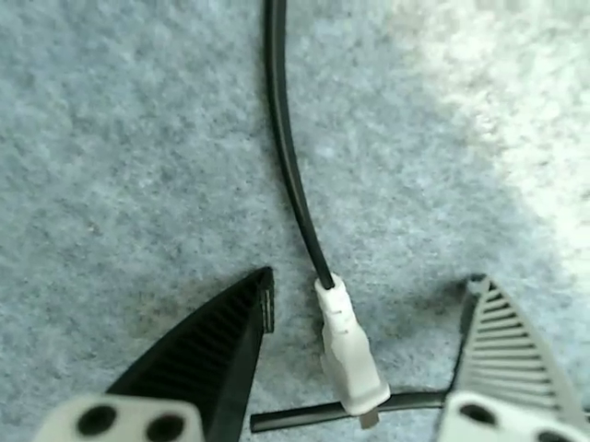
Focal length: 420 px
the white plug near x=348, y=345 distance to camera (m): 0.112
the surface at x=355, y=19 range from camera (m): 0.082
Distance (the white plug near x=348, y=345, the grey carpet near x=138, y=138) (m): 0.076
